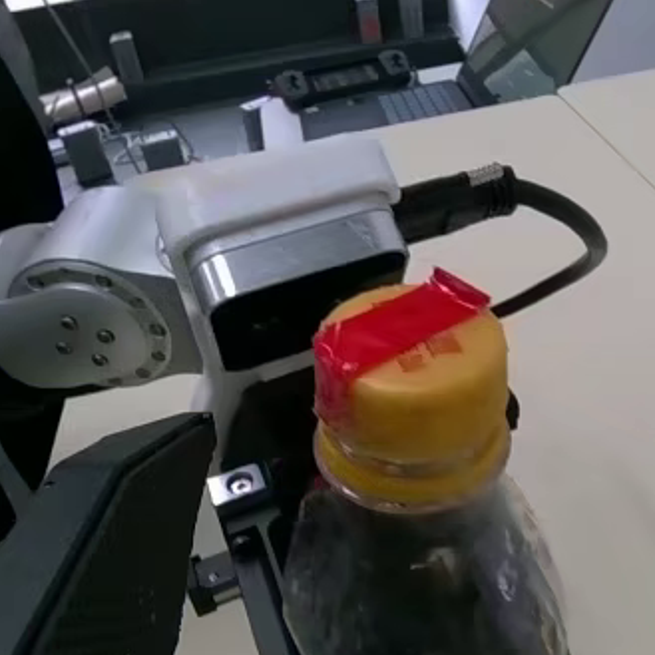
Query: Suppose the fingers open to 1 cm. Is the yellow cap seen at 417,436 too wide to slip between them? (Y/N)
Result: Y
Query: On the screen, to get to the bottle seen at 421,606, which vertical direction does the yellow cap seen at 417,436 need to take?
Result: down
